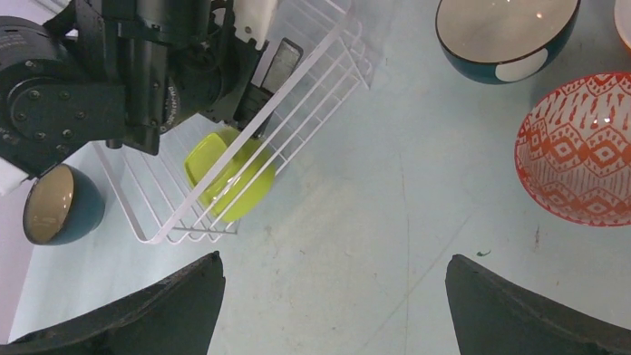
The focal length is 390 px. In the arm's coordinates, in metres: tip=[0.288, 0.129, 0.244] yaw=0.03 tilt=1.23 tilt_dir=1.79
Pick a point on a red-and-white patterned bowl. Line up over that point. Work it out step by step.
Red-and-white patterned bowl: at (614, 150)
Going straight down, the gripper lands at: (454, 302)
Error right in the image ≈ 0.137 m
Error up in the image ≈ 0.112 m
Image right, in the arm's axes = (cos(yaw), sin(yaw)) = (cos(0.03), sin(0.03)) = (1.000, 0.030)
Image up, in the arm's axes = (-sin(yaw), cos(yaw)) = (-0.030, 1.000)
Move = error right · image right + error up · image up = 0.137 · (1.000, 0.030) + 0.112 · (-0.030, 1.000) = (0.134, 0.116) m
Goal = tip + move = (0.288, 0.129) + (0.134, 0.116) = (0.422, 0.245) m
Distance to move = √(0.134² + 0.116²) = 0.177 m
Lined up before moving (within 0.02 m)? 0.177 ≥ 0.02, so no
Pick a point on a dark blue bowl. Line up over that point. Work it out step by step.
Dark blue bowl: at (505, 35)
Going straight down, the gripper lands at: (454, 302)
Error right in the image ≈ 0.072 m
Error up in the image ≈ 0.247 m
Image right, in the arm's axes = (cos(yaw), sin(yaw)) = (cos(0.03), sin(0.03)) = (1.000, 0.030)
Image up, in the arm's axes = (-sin(yaw), cos(yaw)) = (-0.030, 1.000)
Move = error right · image right + error up · image up = 0.072 · (1.000, 0.030) + 0.247 · (-0.030, 1.000) = (0.065, 0.249) m
Goal = tip + move = (0.288, 0.129) + (0.065, 0.249) = (0.353, 0.378) m
Distance to move = √(0.065² + 0.249²) = 0.257 m
Lined up before moving (within 0.02 m)? 0.257 ≥ 0.02, so no
